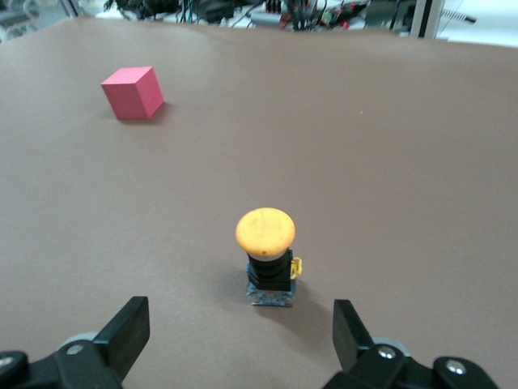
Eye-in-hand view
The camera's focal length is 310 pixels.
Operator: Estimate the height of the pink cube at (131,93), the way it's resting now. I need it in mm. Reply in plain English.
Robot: It stands 60 mm high.
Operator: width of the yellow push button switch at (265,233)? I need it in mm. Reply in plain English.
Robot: Around 34 mm across.
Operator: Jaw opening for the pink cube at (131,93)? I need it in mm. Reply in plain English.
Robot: It's about 77 mm across.
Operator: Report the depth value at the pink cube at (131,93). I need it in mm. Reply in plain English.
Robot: I'd say 459 mm.
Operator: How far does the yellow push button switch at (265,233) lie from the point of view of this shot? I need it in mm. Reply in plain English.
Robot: Approximately 190 mm.
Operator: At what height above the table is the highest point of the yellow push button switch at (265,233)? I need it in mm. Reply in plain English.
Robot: Its top is 82 mm up.
